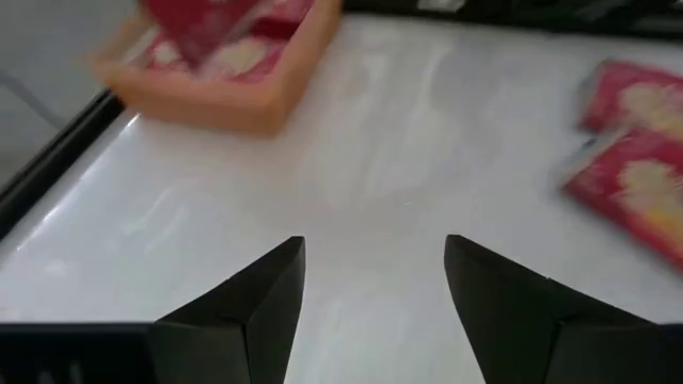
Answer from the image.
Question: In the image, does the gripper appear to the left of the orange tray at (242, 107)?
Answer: No

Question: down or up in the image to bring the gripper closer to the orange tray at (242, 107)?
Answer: Up

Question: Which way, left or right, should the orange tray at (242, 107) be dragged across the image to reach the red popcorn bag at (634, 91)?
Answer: Right

